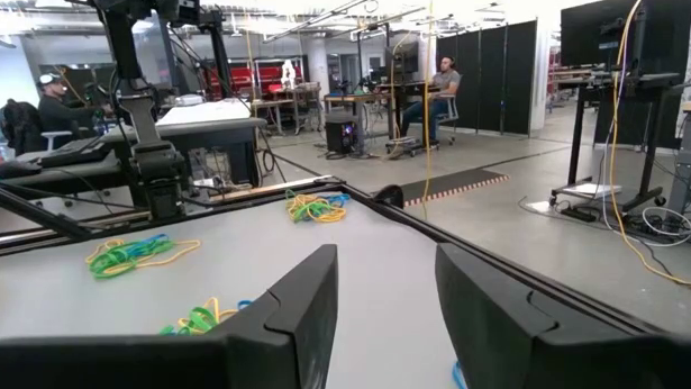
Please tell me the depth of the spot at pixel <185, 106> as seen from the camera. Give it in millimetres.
1415 millimetres
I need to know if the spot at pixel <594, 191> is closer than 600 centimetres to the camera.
yes
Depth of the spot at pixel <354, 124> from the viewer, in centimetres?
458.2 centimetres
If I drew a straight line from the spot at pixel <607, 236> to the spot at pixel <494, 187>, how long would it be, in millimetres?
1139 millimetres
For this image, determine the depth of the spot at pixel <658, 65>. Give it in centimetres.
215.6 centimetres
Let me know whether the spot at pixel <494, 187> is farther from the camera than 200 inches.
no
